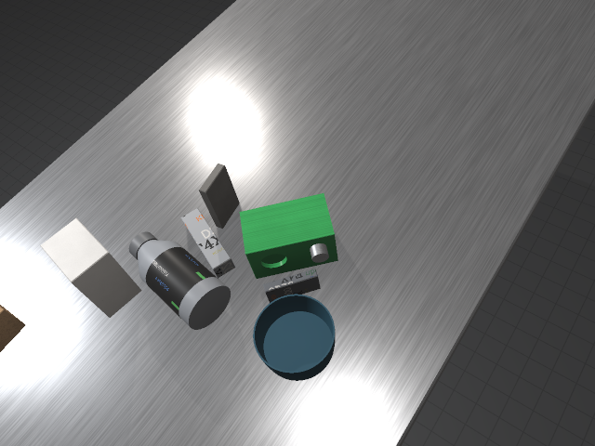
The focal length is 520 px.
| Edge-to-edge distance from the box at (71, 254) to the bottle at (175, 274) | 0.008m |
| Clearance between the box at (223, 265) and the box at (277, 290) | 0.051m |
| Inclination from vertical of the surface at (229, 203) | 0° |
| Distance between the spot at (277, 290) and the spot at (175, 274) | 0.100m |
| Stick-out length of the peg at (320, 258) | 0.012m |
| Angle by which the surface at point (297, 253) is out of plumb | 0° |
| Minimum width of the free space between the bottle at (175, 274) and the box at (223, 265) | 0.005m |
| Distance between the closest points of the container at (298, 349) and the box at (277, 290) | 0.012m |
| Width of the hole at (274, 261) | 0.026m |
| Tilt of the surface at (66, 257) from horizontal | 0° |
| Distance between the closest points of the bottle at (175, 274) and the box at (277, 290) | 0.034m |
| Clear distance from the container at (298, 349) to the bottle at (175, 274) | 0.045m |
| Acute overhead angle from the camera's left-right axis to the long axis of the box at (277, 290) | 15° |
